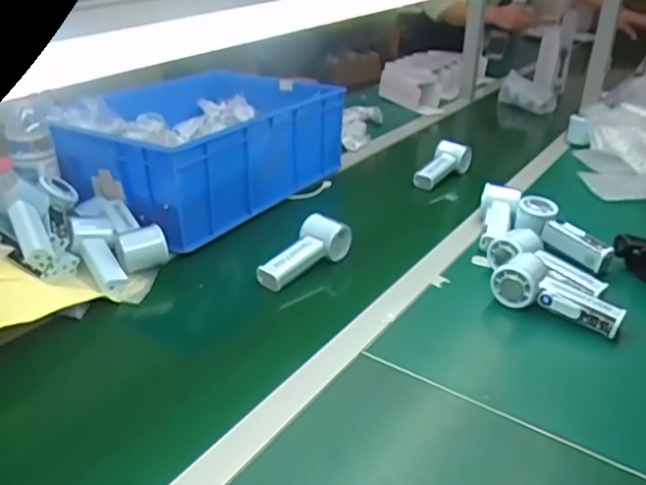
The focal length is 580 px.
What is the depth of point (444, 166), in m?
1.092
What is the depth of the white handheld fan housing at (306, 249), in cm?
80.1
